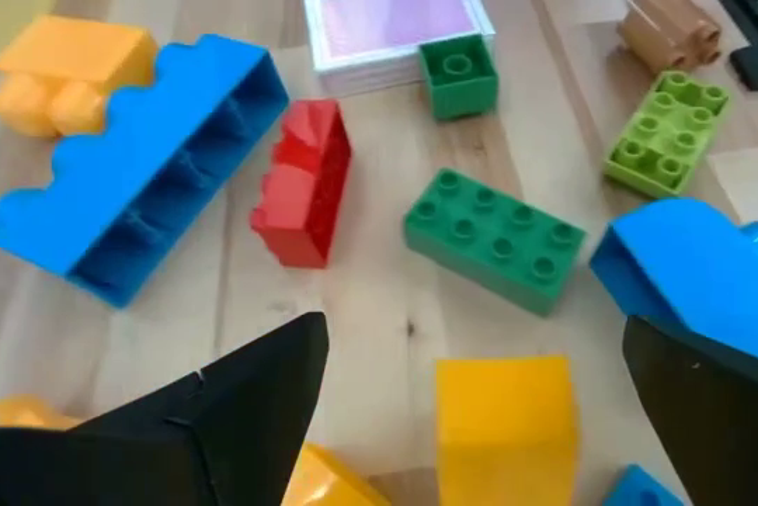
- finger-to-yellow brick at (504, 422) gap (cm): 2.0
